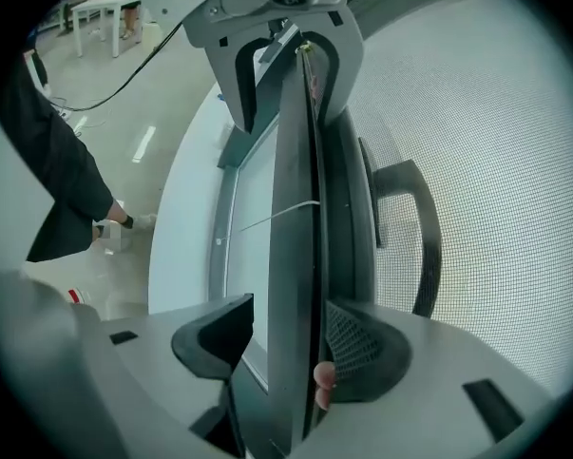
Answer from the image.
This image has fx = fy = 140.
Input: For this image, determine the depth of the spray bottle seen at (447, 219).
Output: I can't spot any spray bottle.
Input: How far does the camera sit from the bar seen at (296, 220)?
Output: Depth: 12.4 cm.
